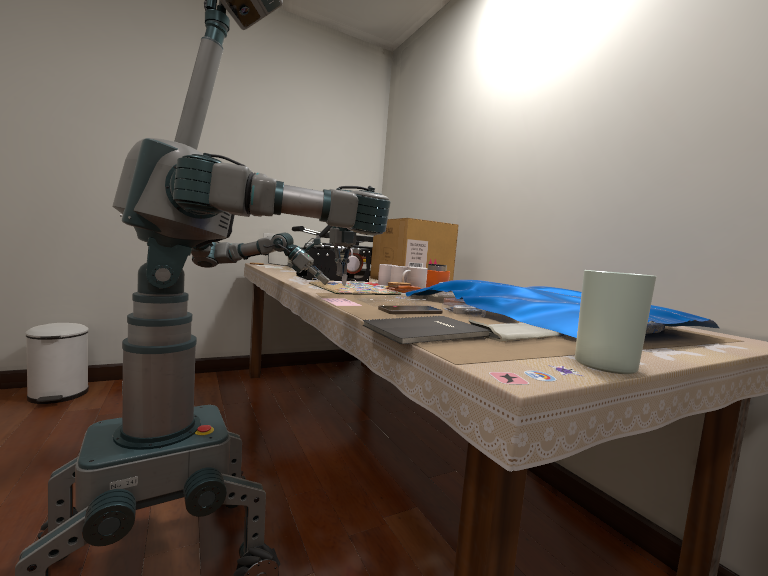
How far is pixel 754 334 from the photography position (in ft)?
3.253

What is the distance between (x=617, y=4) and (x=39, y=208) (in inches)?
112.74

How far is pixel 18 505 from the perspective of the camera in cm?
118.0

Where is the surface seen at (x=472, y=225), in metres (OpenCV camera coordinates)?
(0.484, -0.341, 1.982)

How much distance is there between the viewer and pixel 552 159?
1.554m

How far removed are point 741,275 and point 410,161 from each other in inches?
76.26

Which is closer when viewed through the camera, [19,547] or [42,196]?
[19,547]

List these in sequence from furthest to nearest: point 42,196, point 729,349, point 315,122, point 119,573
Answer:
point 315,122 → point 42,196 → point 119,573 → point 729,349

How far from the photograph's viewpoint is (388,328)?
26.62 inches

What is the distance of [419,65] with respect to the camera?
2.477 m

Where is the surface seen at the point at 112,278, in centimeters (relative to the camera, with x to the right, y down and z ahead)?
(-161.6, -5.7, 216.0)

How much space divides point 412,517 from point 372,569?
0.840 feet

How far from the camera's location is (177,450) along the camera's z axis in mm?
885

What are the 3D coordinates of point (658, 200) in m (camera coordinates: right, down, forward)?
(0.908, -0.290, 1.201)

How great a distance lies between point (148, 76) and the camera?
6.949ft

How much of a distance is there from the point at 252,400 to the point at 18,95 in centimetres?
200.6

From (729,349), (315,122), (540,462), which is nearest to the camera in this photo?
(540,462)

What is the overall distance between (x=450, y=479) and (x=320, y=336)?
5.223ft

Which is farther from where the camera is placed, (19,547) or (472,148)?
(472,148)

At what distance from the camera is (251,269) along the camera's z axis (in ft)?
7.116

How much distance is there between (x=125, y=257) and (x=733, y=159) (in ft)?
9.183

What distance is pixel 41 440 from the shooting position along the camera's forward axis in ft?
5.062

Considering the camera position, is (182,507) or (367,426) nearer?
(182,507)
